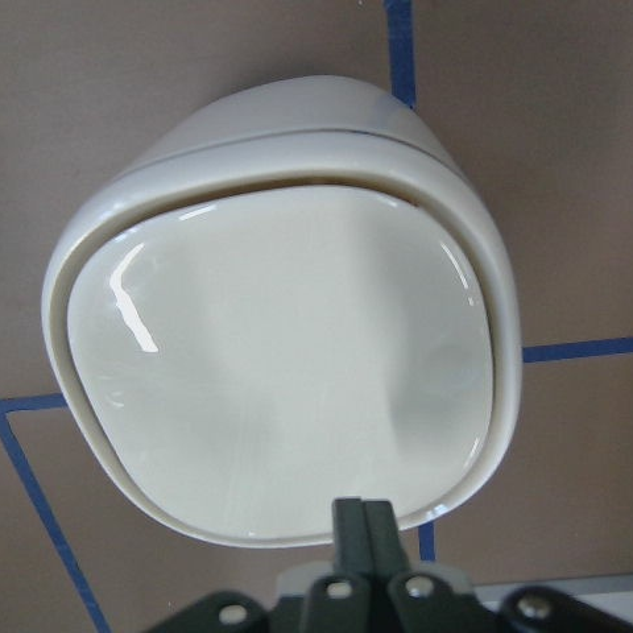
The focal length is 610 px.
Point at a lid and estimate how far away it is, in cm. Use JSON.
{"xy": [280, 346], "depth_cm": 15.9}
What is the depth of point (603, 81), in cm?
25.3
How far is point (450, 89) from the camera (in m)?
0.256
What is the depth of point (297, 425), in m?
0.172
